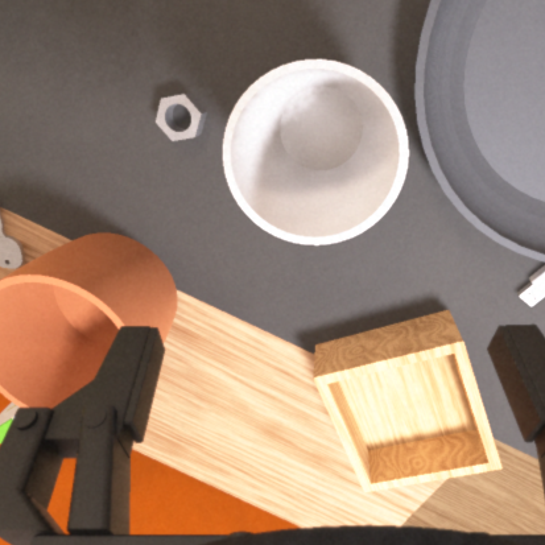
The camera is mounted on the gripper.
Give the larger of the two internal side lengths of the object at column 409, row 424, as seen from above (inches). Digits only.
4
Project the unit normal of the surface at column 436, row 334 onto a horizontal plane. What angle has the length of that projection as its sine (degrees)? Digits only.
90
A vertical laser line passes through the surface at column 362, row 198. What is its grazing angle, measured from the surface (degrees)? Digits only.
3
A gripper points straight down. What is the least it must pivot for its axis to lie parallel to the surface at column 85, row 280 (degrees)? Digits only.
0
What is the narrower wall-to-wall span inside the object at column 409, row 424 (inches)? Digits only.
3
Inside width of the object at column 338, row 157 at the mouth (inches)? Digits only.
3
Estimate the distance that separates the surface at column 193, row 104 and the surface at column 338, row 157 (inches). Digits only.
4
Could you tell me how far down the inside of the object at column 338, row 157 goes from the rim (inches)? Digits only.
4
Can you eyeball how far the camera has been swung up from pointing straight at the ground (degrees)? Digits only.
27
